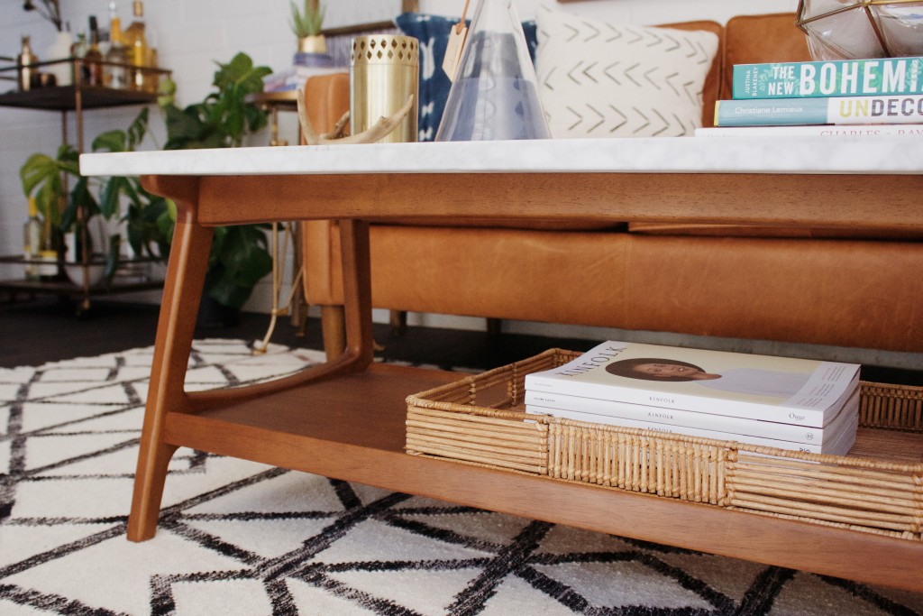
nearer of the blue patterned pillow at pixel (433, 63) and the antler	The antler
the brass cylinder candle range from camera	1.8 metres
greater camera distance (the arrow pattern pillow at pixel (620, 77), the spot at (253, 448))	The arrow pattern pillow at pixel (620, 77)
depth reading for the spot at (782, 32)	2.8 metres
camera depth of the spot at (260, 161)	1.6 metres
the spot at (482, 128) z-depth	1.7 metres
